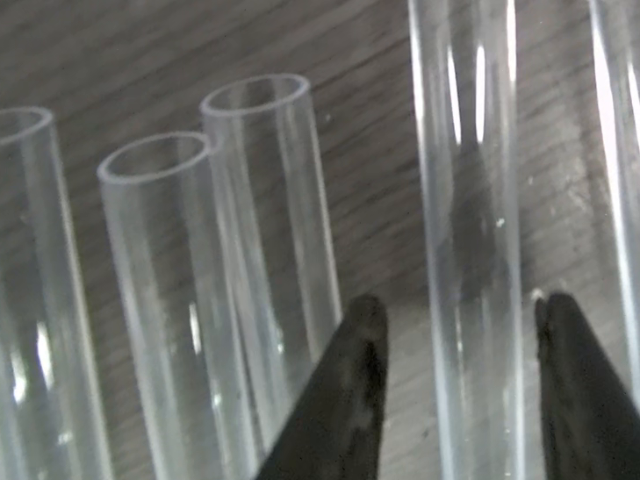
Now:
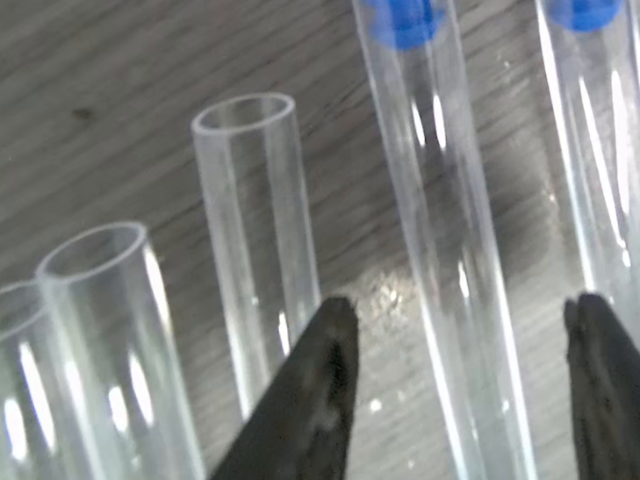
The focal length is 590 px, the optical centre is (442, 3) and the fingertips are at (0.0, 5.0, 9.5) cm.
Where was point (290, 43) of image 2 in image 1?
out of view
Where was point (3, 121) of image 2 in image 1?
out of view
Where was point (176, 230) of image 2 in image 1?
[347, 84]
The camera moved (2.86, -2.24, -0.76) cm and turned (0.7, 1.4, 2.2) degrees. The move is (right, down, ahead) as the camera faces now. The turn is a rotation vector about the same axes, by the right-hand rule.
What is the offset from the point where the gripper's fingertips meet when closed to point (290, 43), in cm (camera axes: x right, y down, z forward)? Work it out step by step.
In image 1: out of view, so can't triangulate
Depth by eye: about 9.8 cm
Right of the camera = (x - centre x) * depth / focal length = (290 - 442) * 9.8 / 590 = -2.5 cm
Down from the camera = (y - centre y) * depth / focal length = (43 - 3) * 9.8 / 590 = 0.7 cm
From the fingertips = (right, down, depth) - fingertips = (-2.5, 0.7, 9.8) - (0.0, 5.0, 9.5) = (-2.5, -4.3, 0.3) cm
If I closed now, would that point be between the fingertips? no
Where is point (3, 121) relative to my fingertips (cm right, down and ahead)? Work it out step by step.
In image 1: out of view, so can't triangulate
Depth by eye: about 9.5 cm
Right of the camera = (x - centre x) * depth / focal length = (3 - 442) * 9.5 / 590 = -7.1 cm
Down from the camera = (y - centre y) * depth / focal length = (121 - 3) * 9.5 / 590 = 1.9 cm
From the fingertips = (right, down, depth) - fingertips = (-7.1, 1.9, 9.5) - (0.0, 5.0, 9.5) = (-7.1, -3.1, 0.0) cm
If I closed now, would that point be between the fingertips? no
